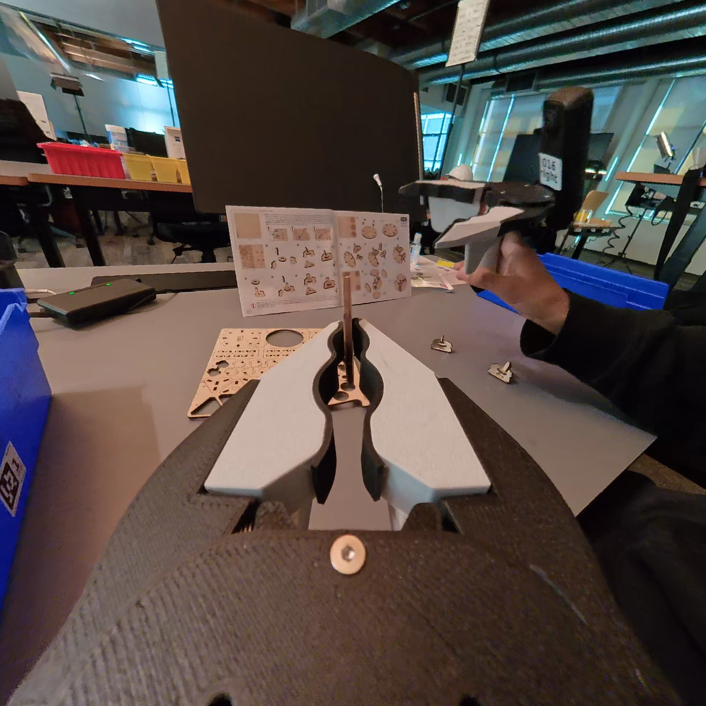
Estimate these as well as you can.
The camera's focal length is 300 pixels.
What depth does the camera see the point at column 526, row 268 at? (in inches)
About 13.0 in.
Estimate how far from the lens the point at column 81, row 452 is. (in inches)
About 9.5 in.
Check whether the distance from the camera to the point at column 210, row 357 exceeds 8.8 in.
Yes.
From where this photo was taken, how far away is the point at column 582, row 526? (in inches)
About 9.8 in.
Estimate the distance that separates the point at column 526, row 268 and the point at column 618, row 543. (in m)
About 0.263 m.
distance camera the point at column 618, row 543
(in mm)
About 236 mm.
